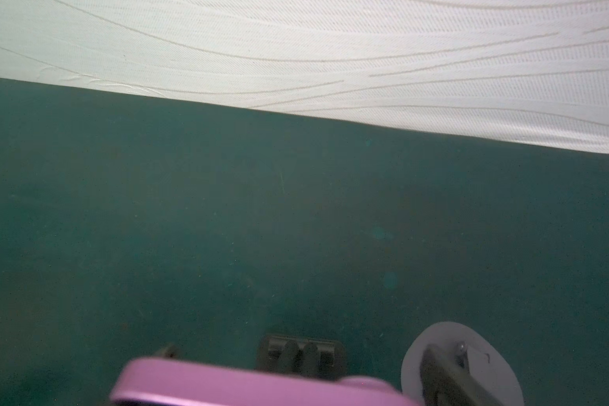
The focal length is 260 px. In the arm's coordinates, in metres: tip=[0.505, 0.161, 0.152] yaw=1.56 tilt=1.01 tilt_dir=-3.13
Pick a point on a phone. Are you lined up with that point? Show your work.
Phone: at (266, 394)
Where the gripper would land if lowered vertically: (295, 361)
Error right in the picture ≈ -0.004 m
Error up in the picture ≈ -0.008 m
Picture right, in the arm's axes = (cos(yaw), sin(yaw)) = (cos(1.56), sin(1.56)) = (0.011, 1.000)
Picture up, in the arm's axes = (-sin(yaw), cos(yaw)) = (-1.000, 0.011)
Move = error right × picture right + error up × picture up = -0.004 × (0.011, 1.000) + (-0.008) × (-1.000, 0.011) = (0.008, -0.004) m
New position = tip + move = (0.505, 0.161) + (0.008, -0.004) = (0.513, 0.157) m
Distance to move = √(0.008² + (-0.004)²) = 0.009 m
Lined up (within 0.02 m)? 0.009 < 0.02, so yes
